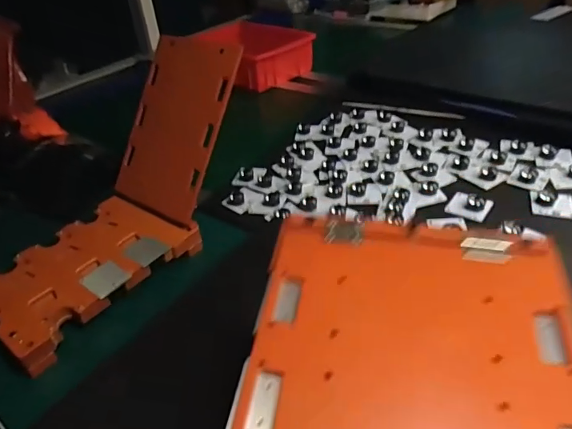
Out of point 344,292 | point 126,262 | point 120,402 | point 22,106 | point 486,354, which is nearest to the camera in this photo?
point 486,354

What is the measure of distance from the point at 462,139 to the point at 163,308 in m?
0.498

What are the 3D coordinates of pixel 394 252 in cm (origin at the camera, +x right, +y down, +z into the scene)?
(6.6, 2.3, 27.9)

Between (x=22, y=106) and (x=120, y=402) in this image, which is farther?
(x=22, y=106)

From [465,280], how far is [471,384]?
62 mm

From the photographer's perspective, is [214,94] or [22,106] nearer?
[214,94]

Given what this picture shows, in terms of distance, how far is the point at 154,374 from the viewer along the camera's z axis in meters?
0.518

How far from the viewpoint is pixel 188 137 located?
0.568 meters

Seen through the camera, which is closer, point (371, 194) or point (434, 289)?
point (434, 289)

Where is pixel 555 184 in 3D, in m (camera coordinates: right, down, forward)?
(0.356, -0.040, 0.612)

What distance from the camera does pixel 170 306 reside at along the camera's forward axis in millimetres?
555

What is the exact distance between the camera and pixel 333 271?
27.0cm

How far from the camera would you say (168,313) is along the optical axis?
1.802 feet

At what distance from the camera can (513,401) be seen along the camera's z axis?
0.693ft

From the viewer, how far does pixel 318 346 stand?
235 mm

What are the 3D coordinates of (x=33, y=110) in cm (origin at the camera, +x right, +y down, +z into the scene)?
(-49.0, -20.1, 84.9)

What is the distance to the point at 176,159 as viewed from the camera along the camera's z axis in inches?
22.88

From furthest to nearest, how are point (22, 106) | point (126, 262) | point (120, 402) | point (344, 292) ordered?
1. point (22, 106)
2. point (126, 262)
3. point (120, 402)
4. point (344, 292)

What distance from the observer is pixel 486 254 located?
0.896 ft

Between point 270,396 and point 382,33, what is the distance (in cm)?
140.4

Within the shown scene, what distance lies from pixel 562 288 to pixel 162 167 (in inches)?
18.79

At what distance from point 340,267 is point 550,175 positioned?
0.483 meters

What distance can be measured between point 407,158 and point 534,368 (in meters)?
0.492
